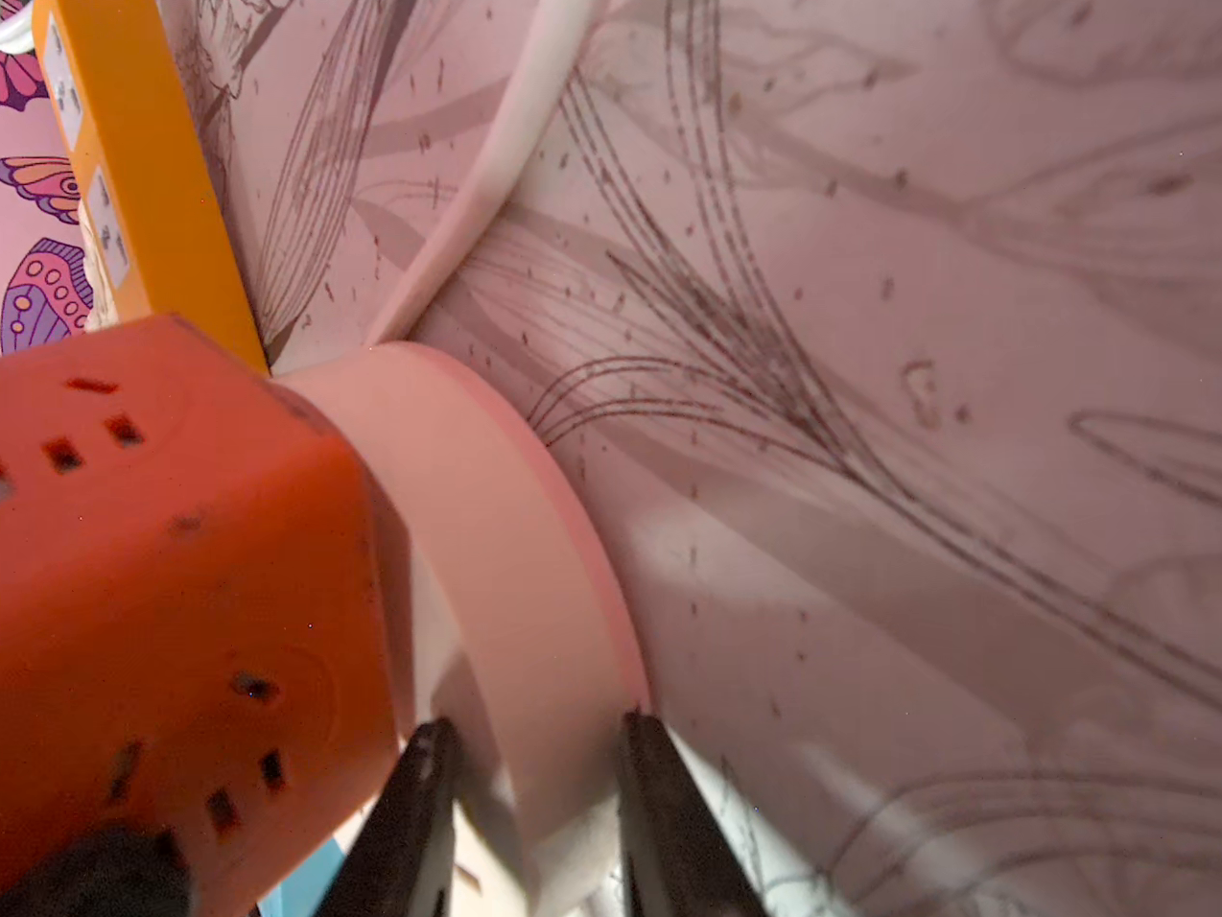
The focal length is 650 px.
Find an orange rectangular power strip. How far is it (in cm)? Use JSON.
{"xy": [160, 249], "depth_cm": 21.8}
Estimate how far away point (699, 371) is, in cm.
8.5
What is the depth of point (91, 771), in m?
0.063
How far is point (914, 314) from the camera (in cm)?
6.4
